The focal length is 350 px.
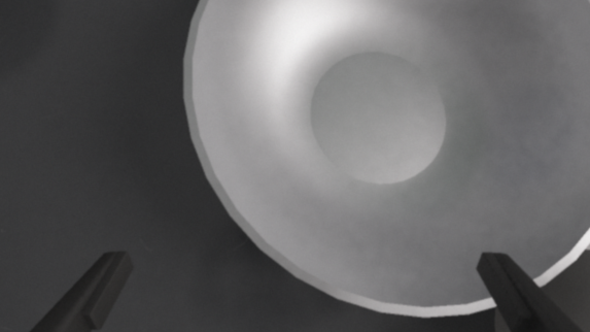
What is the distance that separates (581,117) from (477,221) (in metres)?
0.061

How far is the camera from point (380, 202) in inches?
6.44

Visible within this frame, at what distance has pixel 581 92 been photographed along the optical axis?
0.149 metres

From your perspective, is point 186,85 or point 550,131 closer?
point 186,85

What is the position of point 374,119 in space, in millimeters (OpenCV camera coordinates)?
(39, -23, 173)

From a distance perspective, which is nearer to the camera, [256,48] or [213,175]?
[213,175]

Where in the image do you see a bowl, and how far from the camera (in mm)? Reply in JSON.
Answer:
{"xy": [408, 132], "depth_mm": 173}

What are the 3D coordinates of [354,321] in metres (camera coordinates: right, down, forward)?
(0.027, 0.071, 0.157)

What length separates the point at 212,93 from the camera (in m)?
0.136

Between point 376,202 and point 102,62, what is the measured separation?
0.494ft

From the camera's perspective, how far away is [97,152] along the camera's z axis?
16.2 centimetres

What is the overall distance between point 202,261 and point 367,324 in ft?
0.264

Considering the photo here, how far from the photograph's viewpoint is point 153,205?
6.28 inches

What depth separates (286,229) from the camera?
13.4 centimetres

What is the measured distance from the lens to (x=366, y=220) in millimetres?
157

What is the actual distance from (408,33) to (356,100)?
4.6 cm

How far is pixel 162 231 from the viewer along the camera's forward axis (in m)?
0.158
